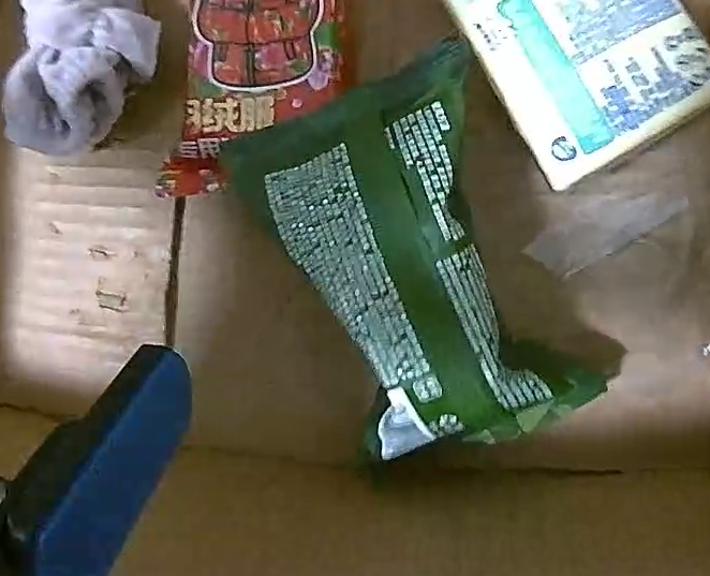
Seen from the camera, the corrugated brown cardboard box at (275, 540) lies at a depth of 17 cm.
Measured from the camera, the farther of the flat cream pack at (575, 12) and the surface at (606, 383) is the surface at (606, 383).
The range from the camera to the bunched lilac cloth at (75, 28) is 21 cm.
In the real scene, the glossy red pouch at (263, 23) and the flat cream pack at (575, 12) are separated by 11 cm, point to point.
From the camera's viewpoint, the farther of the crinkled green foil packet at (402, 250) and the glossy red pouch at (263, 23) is the glossy red pouch.
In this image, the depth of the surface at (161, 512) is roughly 18 cm.
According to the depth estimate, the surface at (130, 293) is 25 cm from the camera.
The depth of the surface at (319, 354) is 23 cm.
